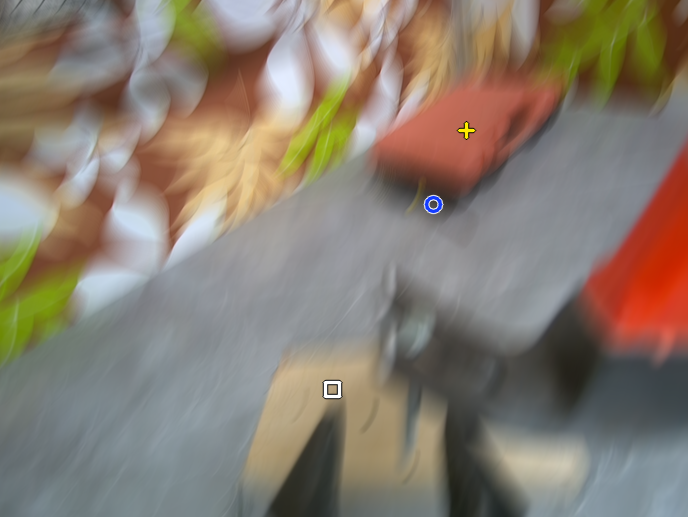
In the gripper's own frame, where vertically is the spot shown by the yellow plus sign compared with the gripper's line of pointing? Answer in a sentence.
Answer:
Seen from the wrist camera, the spot shown by the yellow plus sign sits off the gripper axis vertically, at 28 mm up.
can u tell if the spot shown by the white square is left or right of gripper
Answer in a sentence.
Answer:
For alignment with the spot shown by the white square, the direction of travel is left.
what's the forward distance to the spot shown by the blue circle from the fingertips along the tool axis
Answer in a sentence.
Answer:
Along the tool axis, the spot shown by the blue circle sits beyond the tool tip by 340 mm.
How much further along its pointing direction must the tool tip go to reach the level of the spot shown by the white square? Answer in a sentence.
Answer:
For the fingertips to be even with the spot shown by the white square, the arm must advance 97 mm.
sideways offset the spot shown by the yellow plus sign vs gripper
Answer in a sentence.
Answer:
The TCP must translate sideways to align with the spot shown by the yellow plus sign, by 106 mm right.
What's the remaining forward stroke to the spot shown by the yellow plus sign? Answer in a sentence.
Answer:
Measured along the approach axis, the fingertips are short of the spot shown by the yellow plus sign by 389 mm.
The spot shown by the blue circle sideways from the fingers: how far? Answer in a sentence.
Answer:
Taken left-right from the claw, the spot shown by the blue circle is located 59 mm right.
